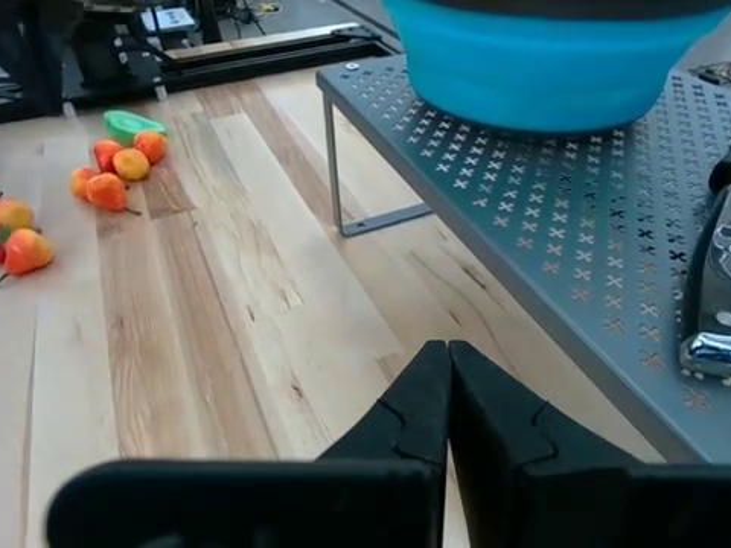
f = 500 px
The scene depth at point (664, 73) is 22.2 centimeters.
Point (19, 364) sits 33.5 centimeters from the camera.
Measured in 3D, the distance from point (681, 297) to point (664, 73) is 12.5 centimeters.
The image puts point (174, 143) at a depth of 56.4 centimeters.
